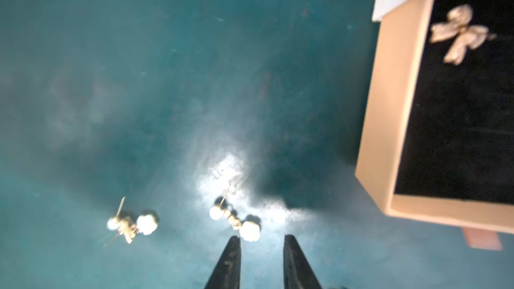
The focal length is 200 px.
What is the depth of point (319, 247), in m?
0.121
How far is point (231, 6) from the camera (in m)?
0.096
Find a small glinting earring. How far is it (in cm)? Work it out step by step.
Position in the image: (119, 223)
Edges: (116, 213), (149, 234)
Span in pixels = sqrt((149 - 116)^2 + (234 - 213)^2) = 39 px
True span: about 2.6 cm
Depth = focal length * true span / span in pixels = 200 * 2.6 / 39 = 13.3 cm
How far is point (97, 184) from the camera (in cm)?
13.1
